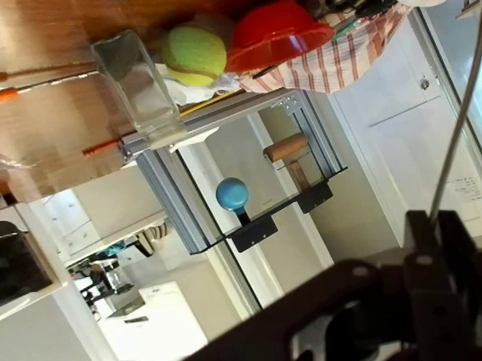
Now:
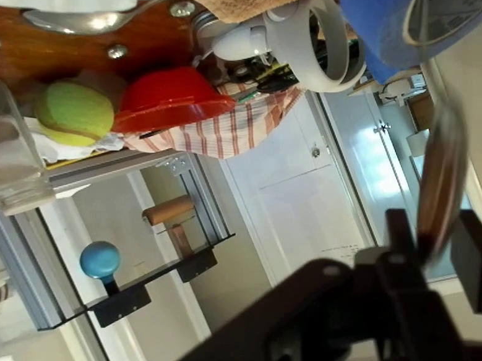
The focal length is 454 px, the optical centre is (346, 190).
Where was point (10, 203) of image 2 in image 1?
[152, 137]
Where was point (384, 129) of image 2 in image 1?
out of view
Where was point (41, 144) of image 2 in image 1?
[172, 88]
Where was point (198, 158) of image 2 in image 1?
[307, 95]
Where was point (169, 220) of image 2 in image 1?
[287, 156]
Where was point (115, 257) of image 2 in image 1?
[244, 191]
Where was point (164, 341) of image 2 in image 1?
[292, 266]
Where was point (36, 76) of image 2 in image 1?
[159, 23]
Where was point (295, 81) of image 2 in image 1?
[393, 1]
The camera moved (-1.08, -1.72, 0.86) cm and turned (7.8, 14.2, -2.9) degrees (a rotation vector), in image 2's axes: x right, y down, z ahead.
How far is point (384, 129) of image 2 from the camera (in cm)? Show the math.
Same point in image 1: out of view, so can't triangulate
Estimated depth ≈ 378.4 cm
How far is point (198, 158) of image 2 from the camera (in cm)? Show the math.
Same point in image 1: (307, 95)
Lens distortion: small
Corrected for the turn = (307, 95) rotated by (-7.8, -14.2, 2.9) degrees = (194, 150)
Disparity in y = 150 - 158 = -8 px, too small to triangulate
Estimated depth ≈ 107.8 cm
